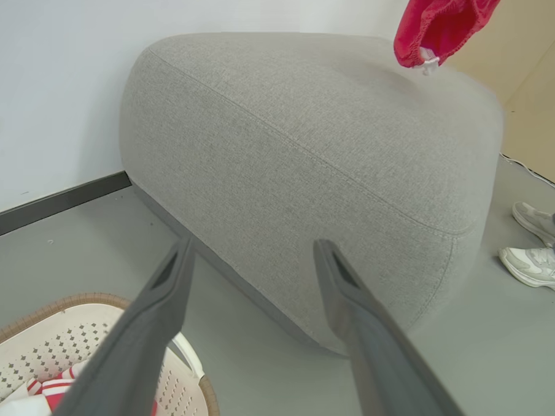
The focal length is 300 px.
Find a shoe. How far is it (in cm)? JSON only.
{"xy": [534, 267], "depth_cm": 77.9}
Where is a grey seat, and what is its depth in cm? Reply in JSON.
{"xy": [297, 142], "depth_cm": 32.7}
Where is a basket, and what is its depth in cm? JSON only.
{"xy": [54, 337], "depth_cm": 31.0}
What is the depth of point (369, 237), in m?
0.297
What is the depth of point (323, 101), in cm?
35.9
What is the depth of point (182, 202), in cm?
43.9
